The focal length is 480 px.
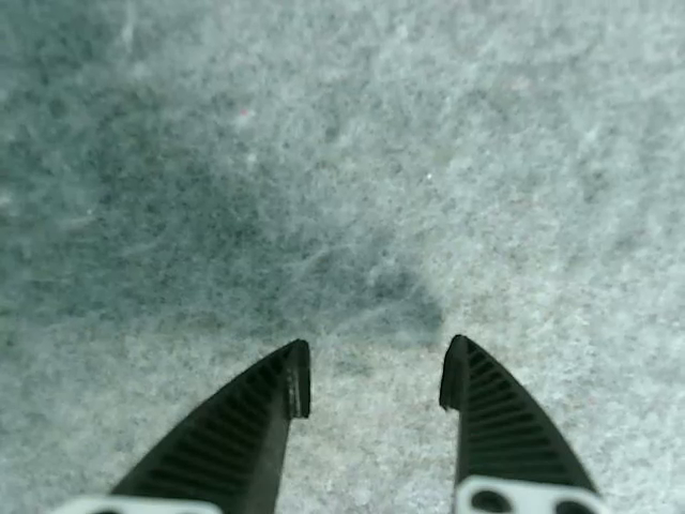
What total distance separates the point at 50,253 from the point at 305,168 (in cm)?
6.9

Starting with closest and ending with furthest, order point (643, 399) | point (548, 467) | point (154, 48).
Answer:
1. point (548, 467)
2. point (154, 48)
3. point (643, 399)

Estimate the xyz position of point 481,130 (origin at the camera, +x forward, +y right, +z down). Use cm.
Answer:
(11.6, 3.0, -3.1)

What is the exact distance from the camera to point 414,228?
0.397 feet

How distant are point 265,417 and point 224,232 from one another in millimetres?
48

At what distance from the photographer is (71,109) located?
11.4cm

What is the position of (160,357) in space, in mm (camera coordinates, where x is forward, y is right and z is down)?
(130, -52, 27)

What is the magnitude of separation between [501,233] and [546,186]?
0.016m

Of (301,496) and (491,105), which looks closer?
(491,105)

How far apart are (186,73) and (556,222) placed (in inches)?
3.78

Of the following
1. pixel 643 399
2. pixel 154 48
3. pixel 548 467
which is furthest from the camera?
pixel 643 399

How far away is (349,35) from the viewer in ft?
0.365

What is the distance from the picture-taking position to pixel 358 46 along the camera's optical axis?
4.40 inches

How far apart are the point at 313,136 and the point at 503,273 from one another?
59 millimetres

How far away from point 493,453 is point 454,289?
48mm

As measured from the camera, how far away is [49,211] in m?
0.120

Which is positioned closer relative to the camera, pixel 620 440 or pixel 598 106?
pixel 598 106

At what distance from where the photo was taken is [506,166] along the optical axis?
0.118m

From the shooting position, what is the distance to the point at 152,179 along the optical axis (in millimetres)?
118

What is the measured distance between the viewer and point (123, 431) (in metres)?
0.136

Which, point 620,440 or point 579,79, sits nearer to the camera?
point 579,79

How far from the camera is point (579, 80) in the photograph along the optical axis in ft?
0.375

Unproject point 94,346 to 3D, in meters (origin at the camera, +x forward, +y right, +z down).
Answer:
(0.130, -0.070, 0.024)
